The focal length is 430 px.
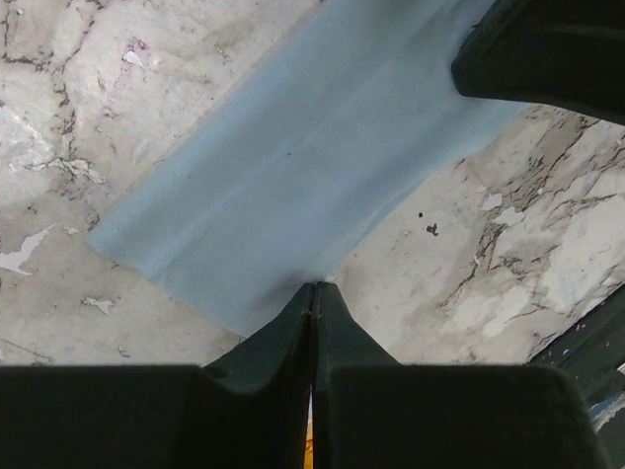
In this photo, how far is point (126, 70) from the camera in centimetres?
11.5

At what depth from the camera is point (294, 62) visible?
0.122 meters

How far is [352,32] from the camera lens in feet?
0.401

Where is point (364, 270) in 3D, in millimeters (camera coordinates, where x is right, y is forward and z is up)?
(19, 154, -13)

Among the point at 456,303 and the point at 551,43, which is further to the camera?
the point at 456,303

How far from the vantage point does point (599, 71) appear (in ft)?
0.312

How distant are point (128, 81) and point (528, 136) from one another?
13.0 cm

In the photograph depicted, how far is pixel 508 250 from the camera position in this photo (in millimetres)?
165

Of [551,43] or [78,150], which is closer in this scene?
[551,43]

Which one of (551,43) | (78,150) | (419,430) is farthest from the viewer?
(78,150)

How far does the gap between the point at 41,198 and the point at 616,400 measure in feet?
0.895

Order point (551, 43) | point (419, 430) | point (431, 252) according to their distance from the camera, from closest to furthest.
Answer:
point (419, 430) < point (551, 43) < point (431, 252)

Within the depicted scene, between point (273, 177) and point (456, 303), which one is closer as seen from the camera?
point (273, 177)

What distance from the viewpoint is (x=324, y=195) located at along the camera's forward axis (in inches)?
5.44

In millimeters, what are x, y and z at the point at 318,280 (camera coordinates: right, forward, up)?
(2, 151, -16)

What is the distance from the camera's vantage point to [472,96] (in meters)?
0.129

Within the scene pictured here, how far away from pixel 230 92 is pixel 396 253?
0.078 m

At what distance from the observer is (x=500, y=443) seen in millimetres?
29

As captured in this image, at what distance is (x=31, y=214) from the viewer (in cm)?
12.3

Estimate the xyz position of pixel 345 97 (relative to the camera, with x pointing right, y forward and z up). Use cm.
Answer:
(1.0, 12.8, 4.1)

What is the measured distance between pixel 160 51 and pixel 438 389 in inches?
4.47

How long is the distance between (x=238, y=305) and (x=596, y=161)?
14.5 centimetres

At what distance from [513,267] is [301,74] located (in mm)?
113
